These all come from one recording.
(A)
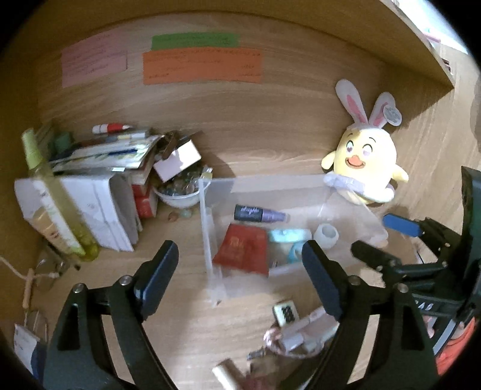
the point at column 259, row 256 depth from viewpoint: 0.192 m
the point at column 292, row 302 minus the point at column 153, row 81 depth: -0.052 m
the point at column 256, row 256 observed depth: 0.195 m
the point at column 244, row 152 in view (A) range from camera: 0.376 m
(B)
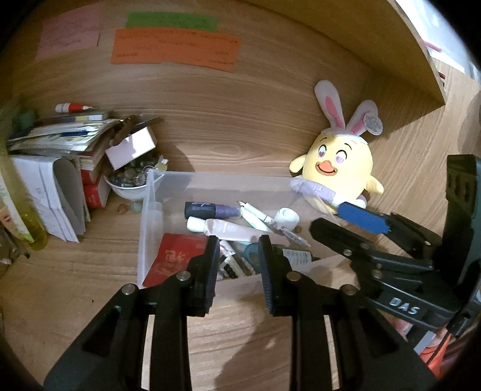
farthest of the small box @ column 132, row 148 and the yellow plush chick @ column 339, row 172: the yellow plush chick
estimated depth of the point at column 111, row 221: 0.232 m
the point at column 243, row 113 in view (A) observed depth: 0.324 m
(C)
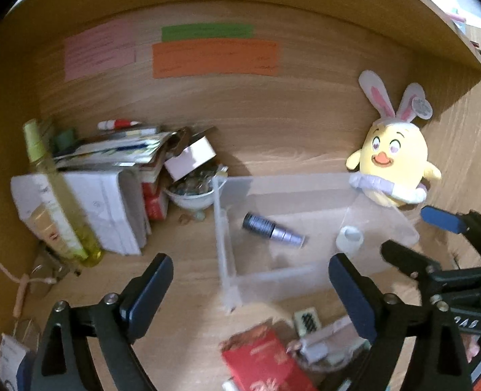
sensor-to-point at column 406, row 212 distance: 0.344 m
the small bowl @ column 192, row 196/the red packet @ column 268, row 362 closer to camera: the red packet
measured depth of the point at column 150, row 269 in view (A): 0.078 m
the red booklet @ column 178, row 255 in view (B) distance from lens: 0.174 m
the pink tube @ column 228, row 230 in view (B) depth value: 0.254 m
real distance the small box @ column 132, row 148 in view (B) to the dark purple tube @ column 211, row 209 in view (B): 0.147 m
